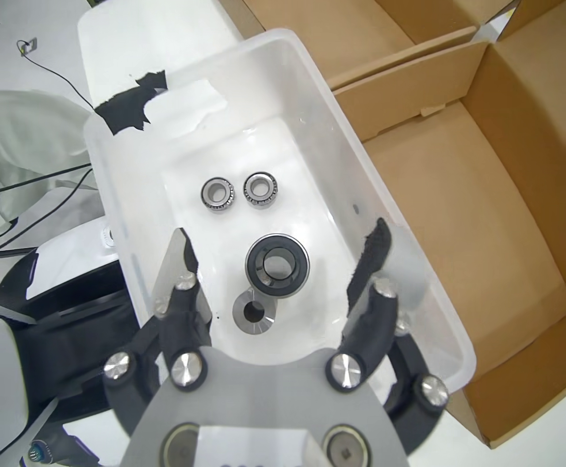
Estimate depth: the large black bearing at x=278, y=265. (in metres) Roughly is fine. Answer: about 0.17 m
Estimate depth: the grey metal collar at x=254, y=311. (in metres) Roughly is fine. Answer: about 0.18 m
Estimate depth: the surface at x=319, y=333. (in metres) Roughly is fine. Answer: about 0.22 m
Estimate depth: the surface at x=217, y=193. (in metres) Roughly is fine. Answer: about 0.25 m
